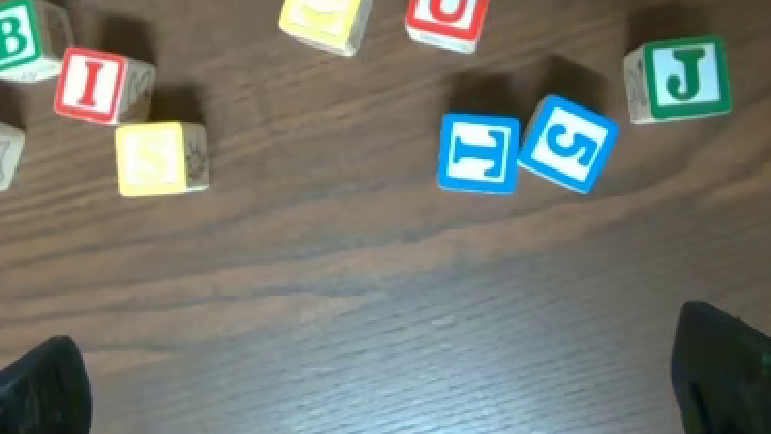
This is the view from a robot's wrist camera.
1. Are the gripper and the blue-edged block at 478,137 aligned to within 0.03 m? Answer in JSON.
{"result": false}
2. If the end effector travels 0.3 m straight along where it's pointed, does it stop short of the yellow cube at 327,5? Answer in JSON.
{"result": false}
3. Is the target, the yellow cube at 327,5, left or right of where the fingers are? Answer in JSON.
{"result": "left"}
